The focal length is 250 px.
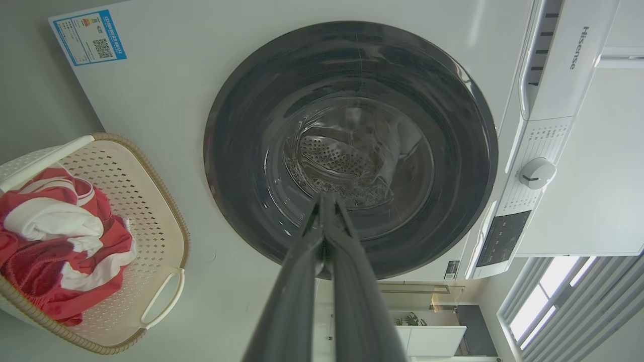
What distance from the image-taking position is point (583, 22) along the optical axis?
1.020ft

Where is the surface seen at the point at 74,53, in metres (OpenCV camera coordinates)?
(-0.414, -0.233, 0.384)

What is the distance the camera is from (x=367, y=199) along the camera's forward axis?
0.523 meters

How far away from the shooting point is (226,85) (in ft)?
1.193

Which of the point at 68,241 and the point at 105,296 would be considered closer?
the point at 68,241

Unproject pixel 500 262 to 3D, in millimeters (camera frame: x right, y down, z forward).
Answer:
(448, 178, 599)

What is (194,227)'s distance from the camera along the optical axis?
1.829 ft

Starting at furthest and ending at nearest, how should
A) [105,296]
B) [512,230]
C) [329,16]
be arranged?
[512,230]
[105,296]
[329,16]

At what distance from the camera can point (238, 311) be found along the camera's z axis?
41.94 inches

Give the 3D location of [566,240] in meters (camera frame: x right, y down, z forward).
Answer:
(0.582, 0.116, 0.556)

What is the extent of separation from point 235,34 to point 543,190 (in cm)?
62.9

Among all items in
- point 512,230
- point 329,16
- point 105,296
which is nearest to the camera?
point 329,16

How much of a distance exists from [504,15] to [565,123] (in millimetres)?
224

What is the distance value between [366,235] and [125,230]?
0.485 metres

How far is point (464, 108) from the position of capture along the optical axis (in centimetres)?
34.4

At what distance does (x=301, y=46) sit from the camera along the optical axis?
13.12 inches

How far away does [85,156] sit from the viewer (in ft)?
1.208

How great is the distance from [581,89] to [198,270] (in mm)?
868

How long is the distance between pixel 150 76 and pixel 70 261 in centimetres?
31.4

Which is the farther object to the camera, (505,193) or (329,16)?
(505,193)

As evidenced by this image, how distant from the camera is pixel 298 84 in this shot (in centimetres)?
37.5

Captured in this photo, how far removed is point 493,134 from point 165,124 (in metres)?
0.540
